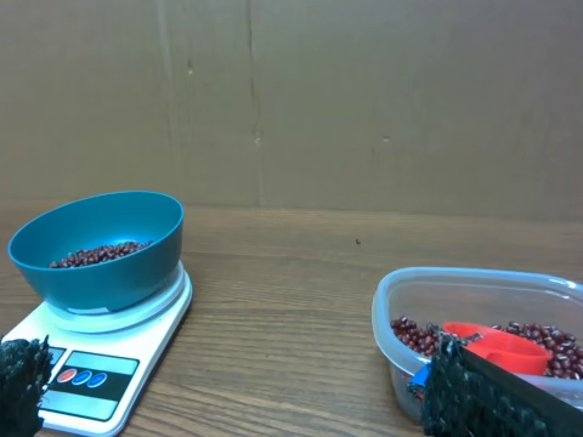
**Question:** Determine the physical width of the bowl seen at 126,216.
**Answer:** Maybe 5.4 inches.

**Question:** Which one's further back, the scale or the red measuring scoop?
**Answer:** The scale, by depth.

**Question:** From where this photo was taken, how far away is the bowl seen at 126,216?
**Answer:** It's roughly 18.2 inches from the lens.

